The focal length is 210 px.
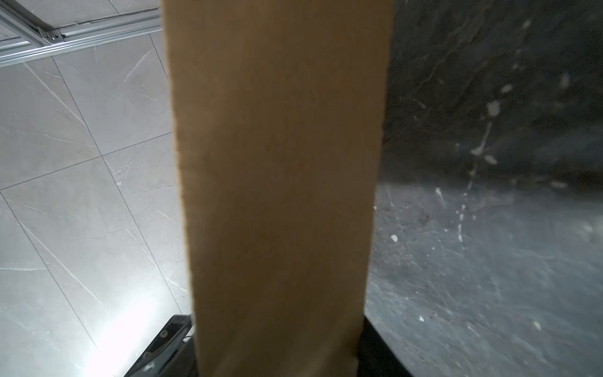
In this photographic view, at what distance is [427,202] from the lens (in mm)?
131

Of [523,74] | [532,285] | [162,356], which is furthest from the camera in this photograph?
[162,356]

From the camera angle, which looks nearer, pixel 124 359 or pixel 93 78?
pixel 93 78

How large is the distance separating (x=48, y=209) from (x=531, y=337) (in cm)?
93.5

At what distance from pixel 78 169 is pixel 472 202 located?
855 millimetres

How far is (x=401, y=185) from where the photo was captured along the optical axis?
14.5cm

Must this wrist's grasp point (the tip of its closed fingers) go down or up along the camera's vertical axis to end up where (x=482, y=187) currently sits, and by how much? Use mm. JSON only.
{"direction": "up", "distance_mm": 51}

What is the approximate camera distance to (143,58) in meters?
0.622

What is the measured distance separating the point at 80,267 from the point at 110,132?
0.386 metres

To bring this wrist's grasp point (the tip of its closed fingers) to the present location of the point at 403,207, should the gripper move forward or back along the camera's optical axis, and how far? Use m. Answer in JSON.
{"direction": "forward", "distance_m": 0.057}

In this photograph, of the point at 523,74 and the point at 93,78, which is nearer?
the point at 523,74

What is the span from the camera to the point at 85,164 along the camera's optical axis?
607 millimetres

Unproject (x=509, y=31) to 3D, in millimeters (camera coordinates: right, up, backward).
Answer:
(76, 51, -73)

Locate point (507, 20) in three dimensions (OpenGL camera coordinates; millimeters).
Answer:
(75, 54, -72)

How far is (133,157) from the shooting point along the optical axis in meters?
0.637

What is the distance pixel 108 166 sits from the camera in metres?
0.622

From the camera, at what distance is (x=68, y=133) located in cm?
59.1

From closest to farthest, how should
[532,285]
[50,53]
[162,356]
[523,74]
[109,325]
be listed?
1. [523,74]
2. [532,285]
3. [162,356]
4. [50,53]
5. [109,325]

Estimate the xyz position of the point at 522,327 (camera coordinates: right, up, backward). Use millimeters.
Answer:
(116, -63, -104)

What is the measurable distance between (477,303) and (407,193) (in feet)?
0.231

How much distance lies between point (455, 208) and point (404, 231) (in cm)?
5.1

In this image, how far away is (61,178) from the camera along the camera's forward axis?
0.595m

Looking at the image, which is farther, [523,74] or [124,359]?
[124,359]

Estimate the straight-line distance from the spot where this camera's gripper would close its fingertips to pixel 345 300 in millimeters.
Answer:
40

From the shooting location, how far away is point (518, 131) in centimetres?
8.0

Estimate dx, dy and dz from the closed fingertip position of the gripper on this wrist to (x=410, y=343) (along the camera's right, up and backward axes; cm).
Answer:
(12.5, -9.6, -11.9)

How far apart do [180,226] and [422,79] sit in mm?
741
